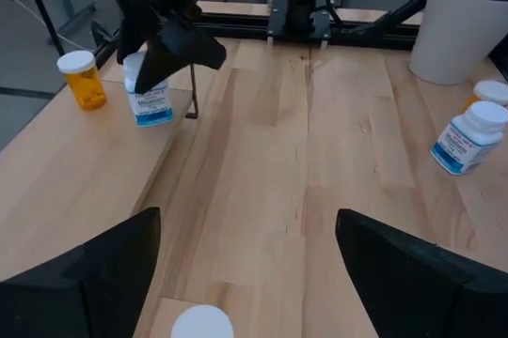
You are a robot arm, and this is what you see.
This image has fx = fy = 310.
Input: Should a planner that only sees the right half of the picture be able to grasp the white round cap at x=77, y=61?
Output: No.
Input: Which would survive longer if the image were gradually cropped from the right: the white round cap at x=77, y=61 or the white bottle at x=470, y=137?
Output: The white round cap.
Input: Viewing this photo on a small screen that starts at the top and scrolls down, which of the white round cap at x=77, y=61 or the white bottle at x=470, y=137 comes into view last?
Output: The white bottle.
